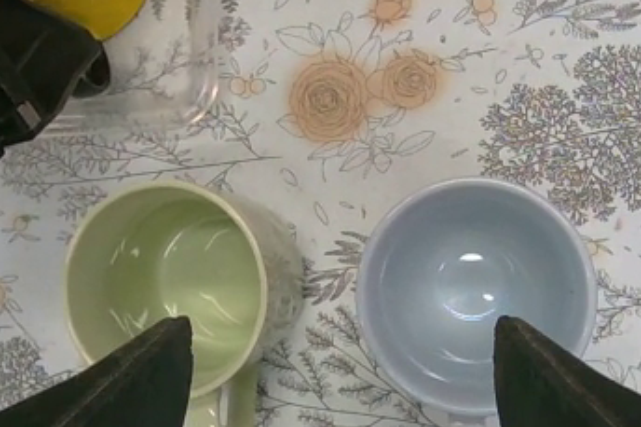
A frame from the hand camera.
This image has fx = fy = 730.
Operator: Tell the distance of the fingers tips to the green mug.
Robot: roughly 247 millimeters
